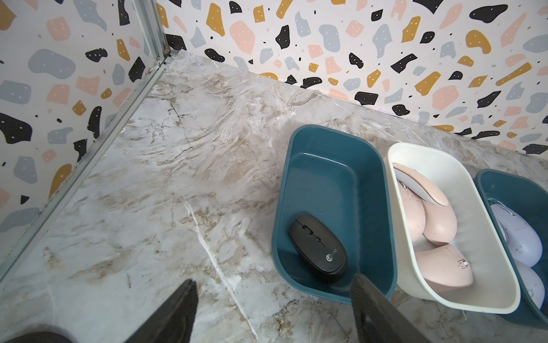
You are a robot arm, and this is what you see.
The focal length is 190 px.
Operator: In the gripper's frame, what is the left/right and up/down move toward the white bin near 493,295? A rough figure will do.
Robot: Right by 316 mm, then down by 172 mm.
Operator: how far left-right is the blue bin near 334,181 relative to the hand
A rough figure will do.
Robot: Right by 119 mm.
Operator: Fingertips to the black mouse near 320,248: how far? A rough figure will do.
Robot: 198 mm.
Operator: How far does the TCP still need to travel forward to reach the level of the blue bin near 334,181? A rough figure will do.
Robot: 255 mm.
Operator: how much further forward from the gripper tips to the white bin near 493,295
A rough figure will do.
Robot: 109 mm.
